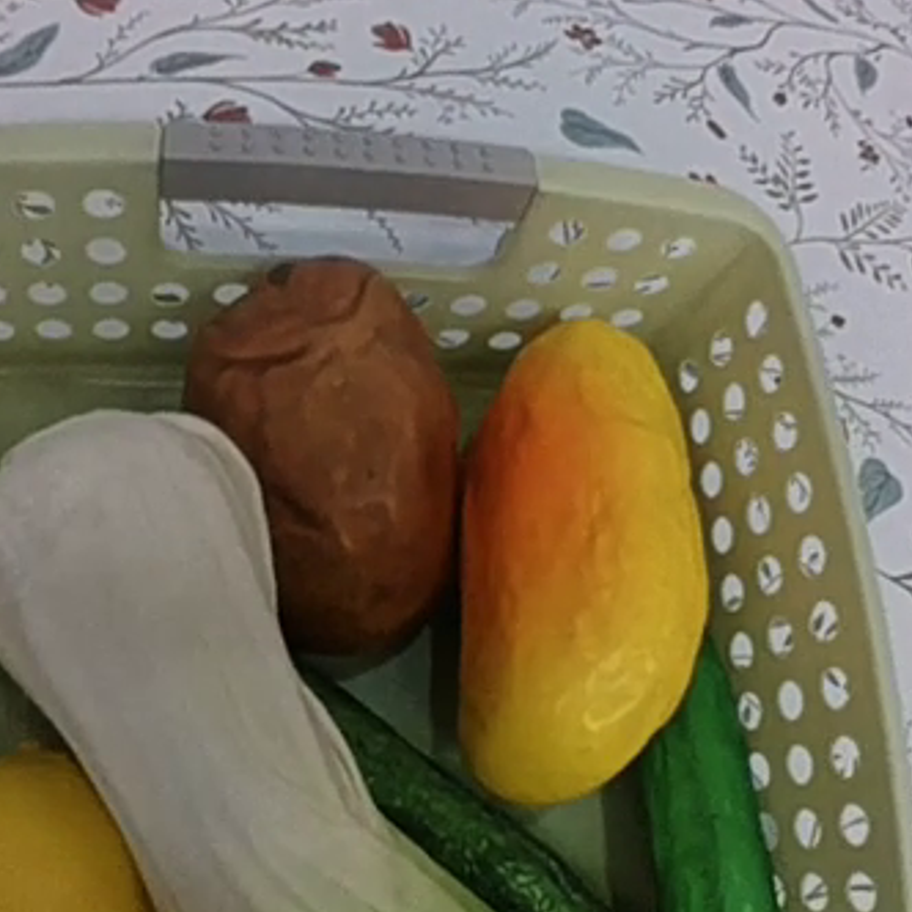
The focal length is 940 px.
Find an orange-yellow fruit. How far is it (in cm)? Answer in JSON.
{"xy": [583, 589], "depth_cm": 18.9}
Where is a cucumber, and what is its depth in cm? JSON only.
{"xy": [712, 863], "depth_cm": 19.3}
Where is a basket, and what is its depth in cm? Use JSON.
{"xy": [4, 289], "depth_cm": 19.7}
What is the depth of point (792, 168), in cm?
33.7
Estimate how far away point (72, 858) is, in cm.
15.2
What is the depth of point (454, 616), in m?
0.239
